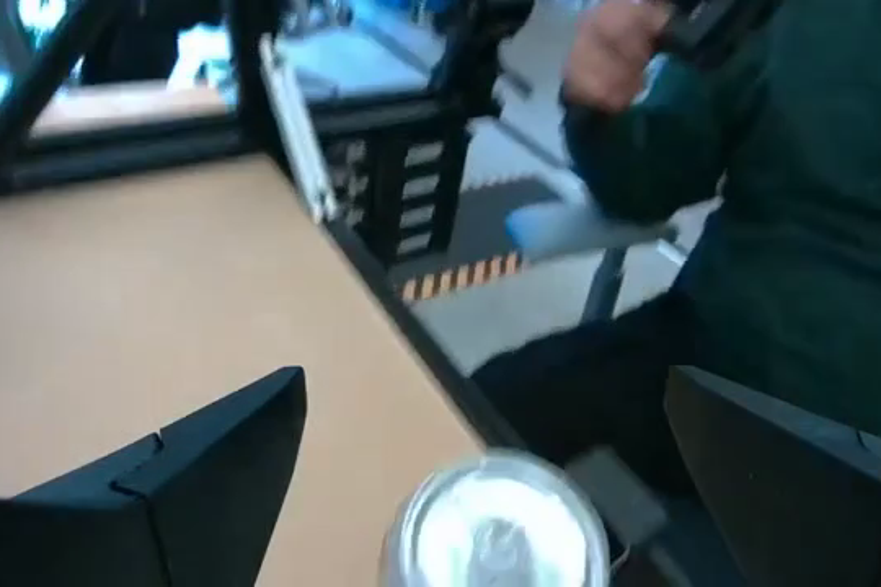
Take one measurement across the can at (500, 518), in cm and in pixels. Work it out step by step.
Real size ≈ 5.4 cm
Edges: (395, 518), (599, 518)
Apparent size = 599 - 395 = 204 px
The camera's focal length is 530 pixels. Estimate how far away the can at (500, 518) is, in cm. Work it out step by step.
Distance from the camera = focal length * real size / apparent size = 530 * 5.4 / 204 = 14.0 cm
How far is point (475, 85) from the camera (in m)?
0.65
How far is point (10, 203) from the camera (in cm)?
39.6
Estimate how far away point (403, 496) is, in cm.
27.7
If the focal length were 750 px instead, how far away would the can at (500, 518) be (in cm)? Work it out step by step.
Distance from the camera = focal length * real size / apparent size = 750 * 5.4 / 204 = 19.9 cm
